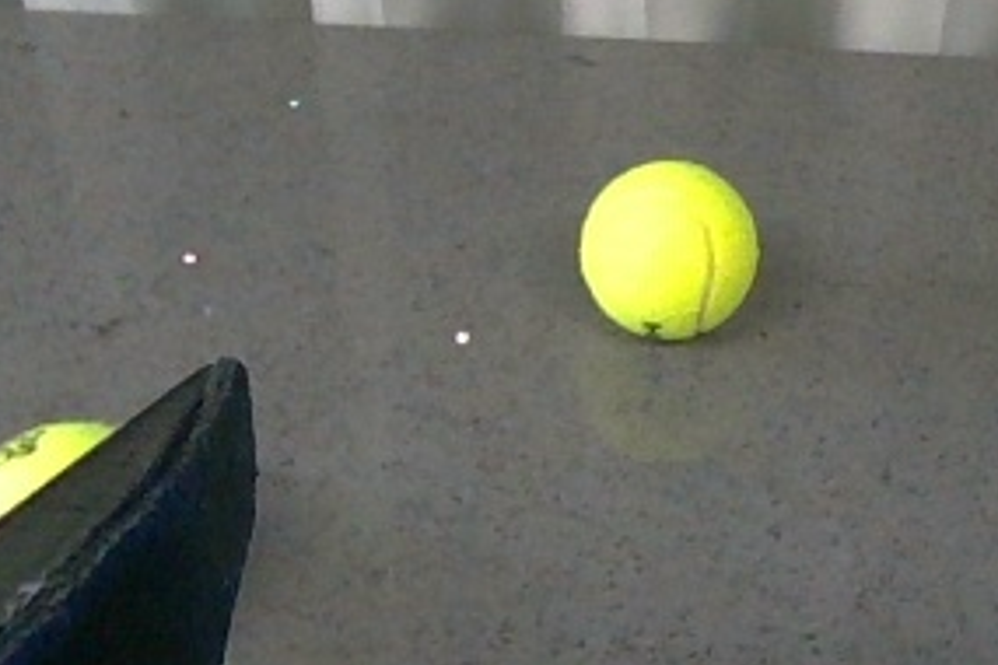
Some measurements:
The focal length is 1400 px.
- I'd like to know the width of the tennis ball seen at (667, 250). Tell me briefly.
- 0.065 m, roughly.
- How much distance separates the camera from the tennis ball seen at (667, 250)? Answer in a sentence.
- The tennis ball seen at (667, 250) sits about 0.507 m away.
